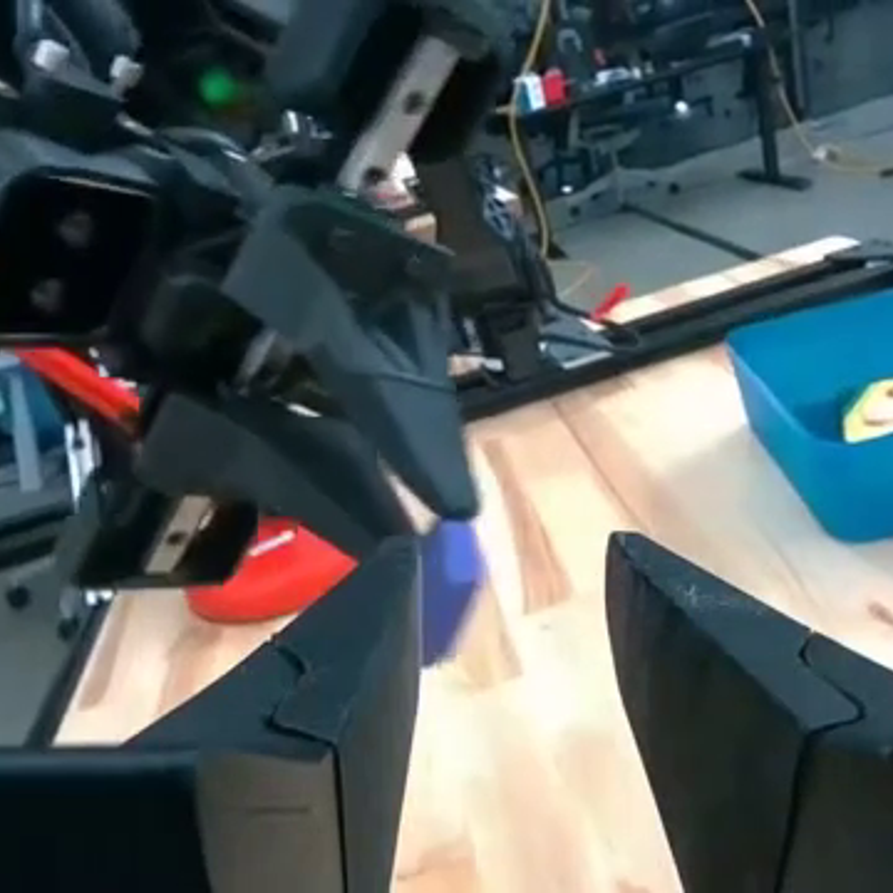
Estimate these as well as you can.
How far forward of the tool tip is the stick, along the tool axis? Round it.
3 centimetres.
